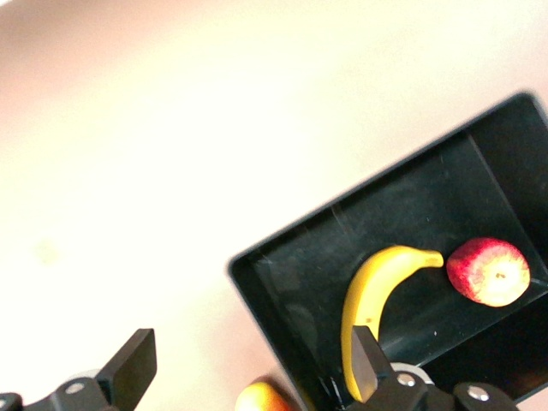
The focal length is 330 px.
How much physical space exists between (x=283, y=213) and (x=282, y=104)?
13.0cm

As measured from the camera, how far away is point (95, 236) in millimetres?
393

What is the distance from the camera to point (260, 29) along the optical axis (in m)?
0.395

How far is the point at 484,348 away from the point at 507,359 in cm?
3.1

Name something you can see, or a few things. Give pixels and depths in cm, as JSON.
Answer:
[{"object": "curved yellow banana", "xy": [370, 286], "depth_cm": 35.7}, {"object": "red-yellow fruit", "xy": [260, 399], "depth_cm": 35.6}, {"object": "red apple", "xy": [488, 272], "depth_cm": 33.1}, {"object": "black box", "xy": [283, 282], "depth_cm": 39.3}]

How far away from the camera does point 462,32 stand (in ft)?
1.298

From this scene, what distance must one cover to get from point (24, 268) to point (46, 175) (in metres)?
0.114

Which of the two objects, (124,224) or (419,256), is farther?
(124,224)

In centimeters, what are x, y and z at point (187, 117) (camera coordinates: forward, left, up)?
(39.4, 10.6, 10.9)

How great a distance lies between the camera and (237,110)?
394 mm

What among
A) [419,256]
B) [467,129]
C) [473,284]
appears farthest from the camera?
[467,129]

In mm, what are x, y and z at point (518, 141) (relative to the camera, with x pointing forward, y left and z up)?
(333, -245, 68)

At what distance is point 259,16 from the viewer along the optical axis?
1.298ft

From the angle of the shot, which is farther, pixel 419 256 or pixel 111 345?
pixel 111 345

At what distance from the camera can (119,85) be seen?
0.394m

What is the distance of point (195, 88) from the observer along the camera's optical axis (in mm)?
394

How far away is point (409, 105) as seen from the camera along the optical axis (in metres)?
0.395

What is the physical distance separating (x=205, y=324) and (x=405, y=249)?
248 millimetres
